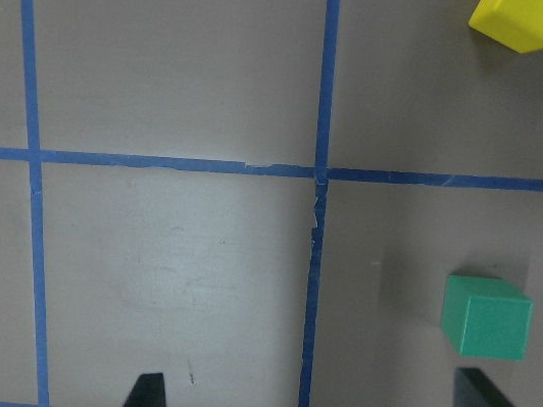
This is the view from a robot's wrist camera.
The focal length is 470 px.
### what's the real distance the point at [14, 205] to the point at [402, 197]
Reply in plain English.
0.326 metres or so.

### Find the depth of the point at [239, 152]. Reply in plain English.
Roughly 0.386 metres.

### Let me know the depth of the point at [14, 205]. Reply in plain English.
The depth is 0.401 metres.

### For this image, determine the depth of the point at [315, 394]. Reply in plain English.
It's about 0.423 metres away.

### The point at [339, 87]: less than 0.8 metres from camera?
Yes.

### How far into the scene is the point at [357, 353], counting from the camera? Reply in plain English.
0.414 metres or so.

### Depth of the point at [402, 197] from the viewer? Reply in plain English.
It's 0.388 metres away.

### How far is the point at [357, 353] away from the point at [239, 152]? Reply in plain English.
About 0.203 metres, straight-line.

